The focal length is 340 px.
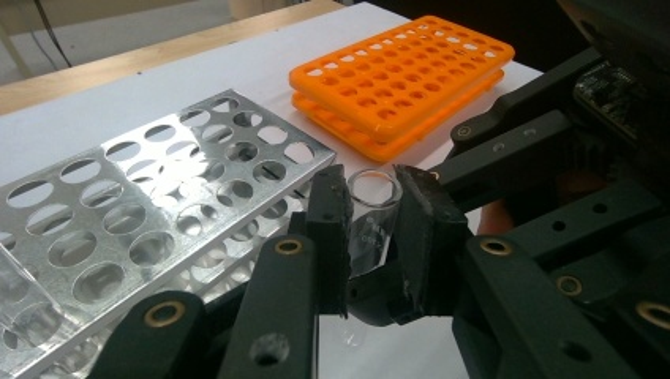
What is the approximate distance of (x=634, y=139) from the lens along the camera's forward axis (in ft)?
0.296

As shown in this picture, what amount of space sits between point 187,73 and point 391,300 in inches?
15.46

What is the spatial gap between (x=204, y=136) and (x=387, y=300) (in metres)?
0.161

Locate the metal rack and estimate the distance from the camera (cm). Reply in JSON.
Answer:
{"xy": [158, 213], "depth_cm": 16.5}

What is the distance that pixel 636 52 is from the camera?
89 millimetres

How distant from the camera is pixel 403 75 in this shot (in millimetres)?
330

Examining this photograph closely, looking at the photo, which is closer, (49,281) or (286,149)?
(49,281)

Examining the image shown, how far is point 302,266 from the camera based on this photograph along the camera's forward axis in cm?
6.7

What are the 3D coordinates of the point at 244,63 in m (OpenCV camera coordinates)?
(-0.111, -0.154, 0.418)

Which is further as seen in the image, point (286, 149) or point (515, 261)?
point (286, 149)

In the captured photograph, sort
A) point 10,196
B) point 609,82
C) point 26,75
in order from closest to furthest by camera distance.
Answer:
point 609,82 → point 10,196 → point 26,75

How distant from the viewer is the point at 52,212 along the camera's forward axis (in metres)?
0.161

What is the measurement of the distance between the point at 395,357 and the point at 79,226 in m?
0.178

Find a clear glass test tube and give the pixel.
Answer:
(372, 213)

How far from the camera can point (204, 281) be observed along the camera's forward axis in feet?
0.581

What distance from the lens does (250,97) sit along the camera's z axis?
0.372m

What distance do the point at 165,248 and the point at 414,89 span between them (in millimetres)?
247

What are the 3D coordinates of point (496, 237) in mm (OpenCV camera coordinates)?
(34, 10, 71)

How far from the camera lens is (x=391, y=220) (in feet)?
0.316
